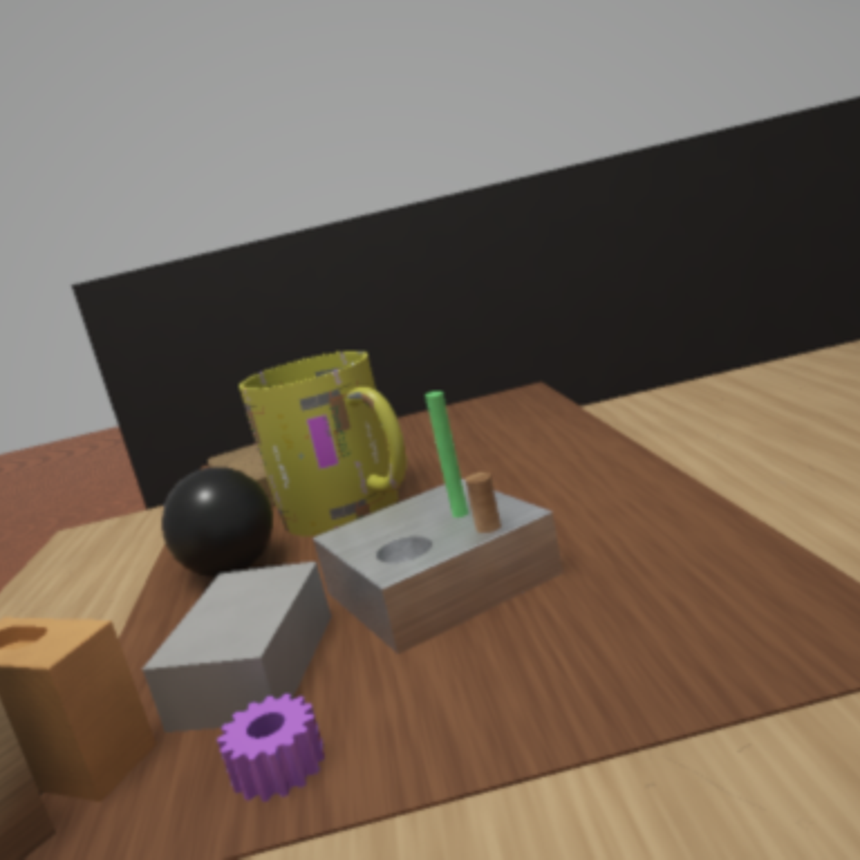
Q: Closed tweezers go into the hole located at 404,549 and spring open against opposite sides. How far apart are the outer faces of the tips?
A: Approximately 28 mm
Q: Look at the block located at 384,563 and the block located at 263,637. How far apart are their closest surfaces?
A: Approximately 9 mm
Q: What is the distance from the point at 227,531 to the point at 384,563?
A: Approximately 120 mm
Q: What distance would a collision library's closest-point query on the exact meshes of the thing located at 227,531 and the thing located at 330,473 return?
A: Approximately 16 mm
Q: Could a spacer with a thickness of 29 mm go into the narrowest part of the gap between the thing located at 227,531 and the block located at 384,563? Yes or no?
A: Yes
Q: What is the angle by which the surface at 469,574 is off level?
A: Approximately 90°
